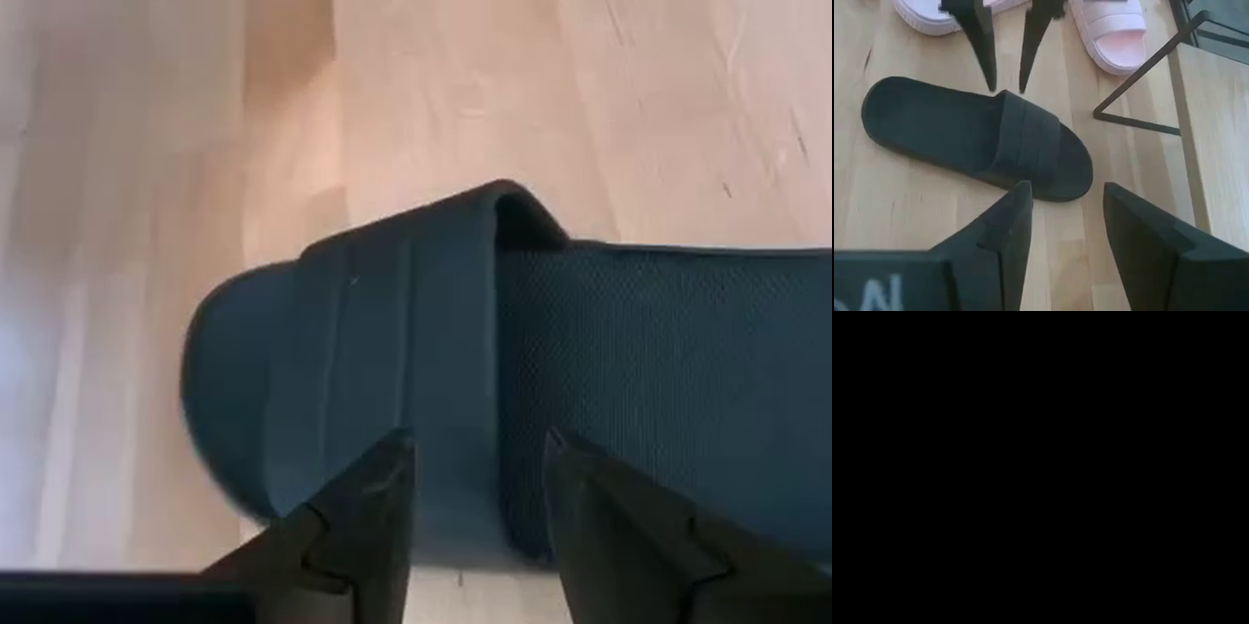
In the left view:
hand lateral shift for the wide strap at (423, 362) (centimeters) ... left by 1.1
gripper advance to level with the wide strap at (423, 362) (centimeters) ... 3.6
